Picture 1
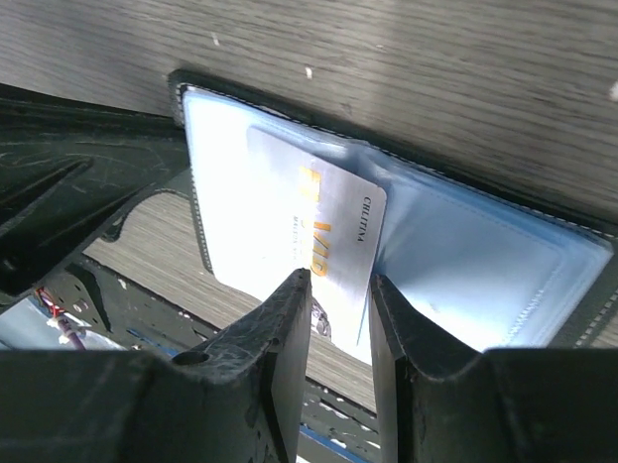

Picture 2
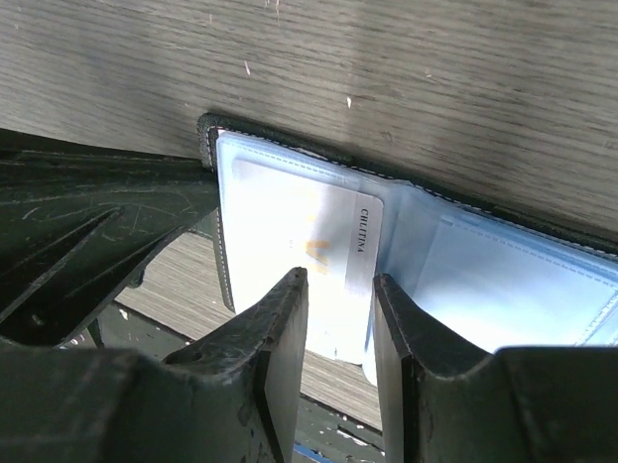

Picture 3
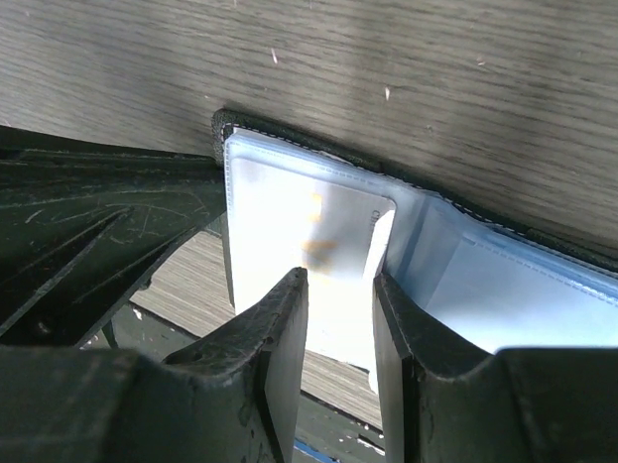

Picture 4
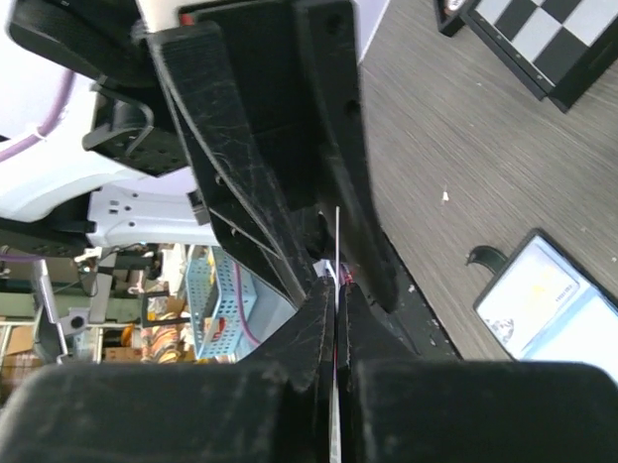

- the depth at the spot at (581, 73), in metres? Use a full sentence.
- The camera is separated from the spot at (581, 73) by 0.326 m.
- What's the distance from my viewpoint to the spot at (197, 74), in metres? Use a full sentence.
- Relative to the camera, the spot at (197, 74) sits at a depth of 0.151 m.
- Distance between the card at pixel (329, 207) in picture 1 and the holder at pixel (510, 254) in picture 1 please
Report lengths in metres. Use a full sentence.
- The distance separating the card at pixel (329, 207) in picture 1 and the holder at pixel (510, 254) in picture 1 is roughly 0.059 m.
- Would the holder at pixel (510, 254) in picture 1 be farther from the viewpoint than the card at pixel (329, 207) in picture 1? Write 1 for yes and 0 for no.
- 0
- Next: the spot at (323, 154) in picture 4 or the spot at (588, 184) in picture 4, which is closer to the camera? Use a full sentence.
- In the depth comparison of the spot at (323, 154) in picture 4 and the spot at (588, 184) in picture 4, the closer one is the spot at (323, 154) in picture 4.
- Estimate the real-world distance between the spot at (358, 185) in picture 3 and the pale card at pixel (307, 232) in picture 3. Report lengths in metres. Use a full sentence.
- Measured point to point, the spot at (358, 185) in picture 3 and the pale card at pixel (307, 232) in picture 3 are 0.029 m apart.
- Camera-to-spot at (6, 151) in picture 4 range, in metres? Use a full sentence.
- Relative to the camera, the spot at (6, 151) in picture 4 sits at a depth of 0.378 m.
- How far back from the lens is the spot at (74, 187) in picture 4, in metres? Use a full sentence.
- The range from the camera to the spot at (74, 187) in picture 4 is 0.369 m.
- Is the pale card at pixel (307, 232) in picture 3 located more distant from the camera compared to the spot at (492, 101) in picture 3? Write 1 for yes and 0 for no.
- 1
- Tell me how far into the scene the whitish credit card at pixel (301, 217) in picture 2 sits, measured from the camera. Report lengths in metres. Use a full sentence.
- The camera is separated from the whitish credit card at pixel (301, 217) in picture 2 by 0.150 m.
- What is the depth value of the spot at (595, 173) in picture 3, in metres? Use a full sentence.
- The spot at (595, 173) in picture 3 is at a depth of 0.095 m.
